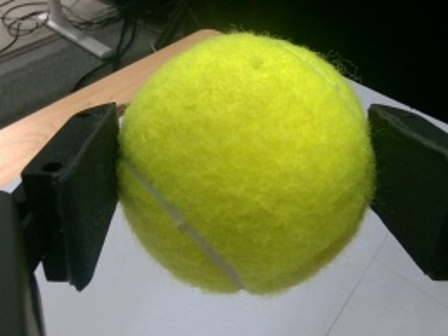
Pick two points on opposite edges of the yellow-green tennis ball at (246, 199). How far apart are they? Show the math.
Physical size ~ 5.4 cm
Edges: (246, 33), (246, 290)
Size in the image = 290 - 33 = 257 px
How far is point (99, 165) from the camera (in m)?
0.087
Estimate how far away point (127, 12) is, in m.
2.007
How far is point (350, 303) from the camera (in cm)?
30.0
